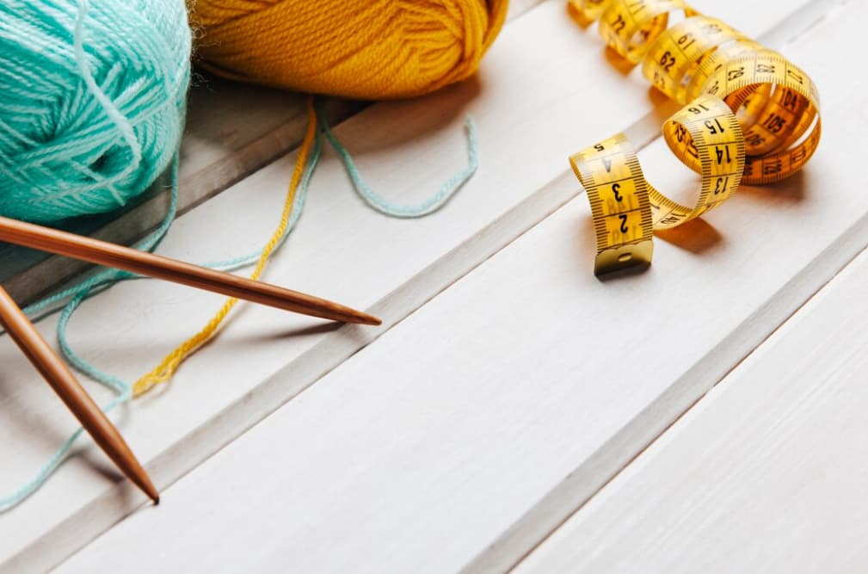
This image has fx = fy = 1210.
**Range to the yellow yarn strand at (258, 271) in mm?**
Roughly 425 mm from the viewpoint.

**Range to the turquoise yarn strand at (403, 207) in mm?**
Roughly 440 mm from the viewpoint.

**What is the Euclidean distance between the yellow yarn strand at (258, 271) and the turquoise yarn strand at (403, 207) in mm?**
The distance is about 58 mm.

